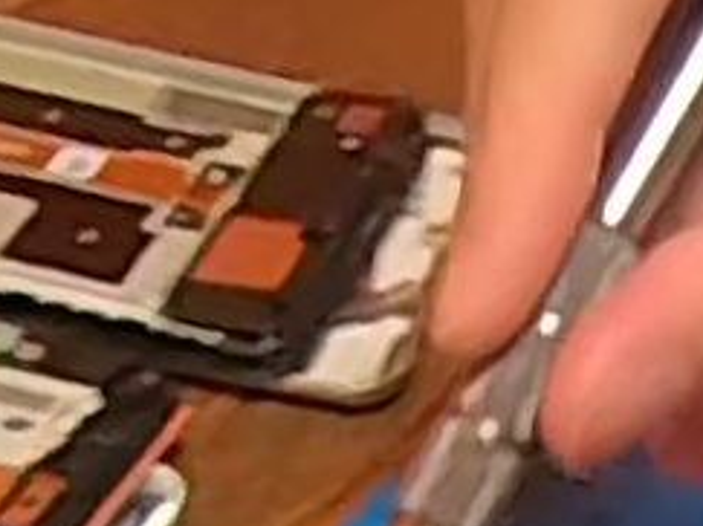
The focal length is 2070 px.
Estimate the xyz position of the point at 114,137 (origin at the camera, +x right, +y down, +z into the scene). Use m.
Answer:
(-0.039, -0.021, 0.350)

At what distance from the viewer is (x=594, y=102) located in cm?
19.1

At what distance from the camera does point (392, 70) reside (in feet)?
1.320

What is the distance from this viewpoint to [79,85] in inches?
14.22

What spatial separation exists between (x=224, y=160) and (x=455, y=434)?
16.1 centimetres

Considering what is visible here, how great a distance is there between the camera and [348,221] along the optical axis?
0.325 metres

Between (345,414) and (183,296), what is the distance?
0.030 m

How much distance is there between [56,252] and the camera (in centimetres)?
32.6

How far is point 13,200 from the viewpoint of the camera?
0.335m

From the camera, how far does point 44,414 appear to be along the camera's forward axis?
0.937 ft

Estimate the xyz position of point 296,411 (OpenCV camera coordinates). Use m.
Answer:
(-0.008, 0.022, 0.308)

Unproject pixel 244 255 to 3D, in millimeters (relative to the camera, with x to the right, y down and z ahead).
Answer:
(-16, -1, 315)

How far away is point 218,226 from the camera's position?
32.6 centimetres

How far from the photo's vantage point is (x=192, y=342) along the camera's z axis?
30.6 cm

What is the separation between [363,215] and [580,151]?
0.448ft

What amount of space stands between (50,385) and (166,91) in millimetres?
83

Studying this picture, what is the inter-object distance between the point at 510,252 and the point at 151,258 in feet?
0.462

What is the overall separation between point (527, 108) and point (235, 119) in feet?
0.551
